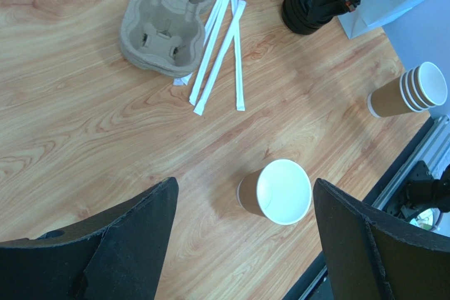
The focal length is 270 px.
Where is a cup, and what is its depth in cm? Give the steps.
Position in the image: (428, 78)
Endpoints: (419, 66), (443, 103)
Apparent span = sqrt((443 - 419)^2 + (103 - 66)^2) = 44 px
True span ≈ 8.7 cm
Depth = focal length * true span / apparent span = 270 * 8.7 / 44 = 53.4 cm
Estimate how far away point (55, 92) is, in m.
0.343
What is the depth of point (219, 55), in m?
0.455
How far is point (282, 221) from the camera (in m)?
0.361
